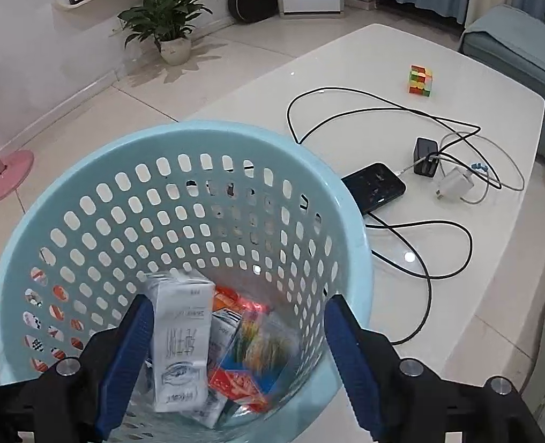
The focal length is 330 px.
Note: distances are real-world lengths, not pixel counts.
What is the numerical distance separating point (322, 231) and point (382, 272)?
0.868ft

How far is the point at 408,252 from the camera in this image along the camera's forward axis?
0.47m

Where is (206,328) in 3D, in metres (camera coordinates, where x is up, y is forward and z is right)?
(-0.096, 0.281, -0.058)

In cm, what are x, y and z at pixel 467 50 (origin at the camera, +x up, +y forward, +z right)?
(67.0, 102.0, 79.4)

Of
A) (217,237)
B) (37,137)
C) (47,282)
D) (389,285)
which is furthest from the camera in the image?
(37,137)

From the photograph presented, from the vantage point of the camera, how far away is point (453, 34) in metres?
1.90

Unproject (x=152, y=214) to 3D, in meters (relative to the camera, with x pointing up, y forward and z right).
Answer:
(0.007, 0.323, -0.122)

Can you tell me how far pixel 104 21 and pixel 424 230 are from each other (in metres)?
1.91

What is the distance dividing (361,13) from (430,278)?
7.952ft

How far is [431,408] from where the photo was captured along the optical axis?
0.198 feet

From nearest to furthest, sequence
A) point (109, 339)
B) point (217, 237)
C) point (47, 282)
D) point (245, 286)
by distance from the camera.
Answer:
1. point (109, 339)
2. point (47, 282)
3. point (217, 237)
4. point (245, 286)

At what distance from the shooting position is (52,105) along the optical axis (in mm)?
1506

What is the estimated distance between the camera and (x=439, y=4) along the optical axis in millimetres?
1749

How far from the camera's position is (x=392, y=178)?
54.6cm

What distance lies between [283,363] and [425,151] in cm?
46.0

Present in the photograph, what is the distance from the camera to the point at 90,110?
5.132 feet

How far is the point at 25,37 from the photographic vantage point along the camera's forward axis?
1.16 meters

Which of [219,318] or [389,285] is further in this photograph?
[389,285]

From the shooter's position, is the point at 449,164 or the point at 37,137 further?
the point at 37,137

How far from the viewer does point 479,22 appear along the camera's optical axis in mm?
1043

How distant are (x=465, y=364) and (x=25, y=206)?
1.61 metres

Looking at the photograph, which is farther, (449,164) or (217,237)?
(449,164)

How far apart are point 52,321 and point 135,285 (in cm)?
12.7
